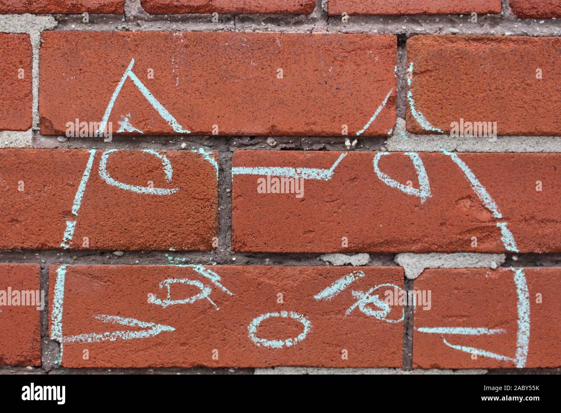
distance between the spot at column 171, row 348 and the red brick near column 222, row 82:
18.5 centimeters.
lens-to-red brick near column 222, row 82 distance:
34.5 centimeters.
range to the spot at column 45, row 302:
34.9 centimeters.
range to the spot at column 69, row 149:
34.5 centimeters.
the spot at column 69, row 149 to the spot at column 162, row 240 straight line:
8.8 centimeters.
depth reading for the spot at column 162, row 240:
34.8 centimeters.
